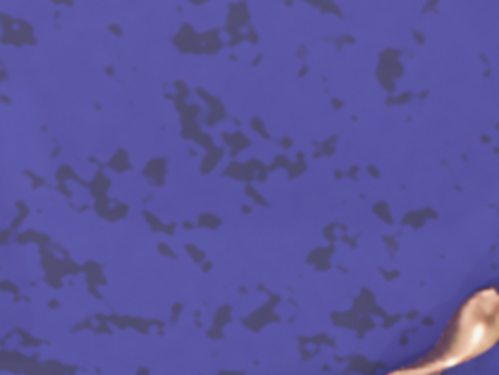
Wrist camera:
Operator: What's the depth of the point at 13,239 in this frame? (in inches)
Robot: 5.7 inches
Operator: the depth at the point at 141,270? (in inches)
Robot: 5.7 inches
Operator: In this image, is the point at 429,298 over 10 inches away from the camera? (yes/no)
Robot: No
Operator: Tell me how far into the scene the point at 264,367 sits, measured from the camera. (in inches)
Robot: 6.0 inches
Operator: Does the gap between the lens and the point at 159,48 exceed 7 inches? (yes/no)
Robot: No
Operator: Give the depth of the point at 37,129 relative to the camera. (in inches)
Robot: 5.4 inches
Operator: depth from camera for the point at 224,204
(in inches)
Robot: 5.5 inches
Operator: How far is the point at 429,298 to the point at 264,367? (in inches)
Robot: 1.0 inches
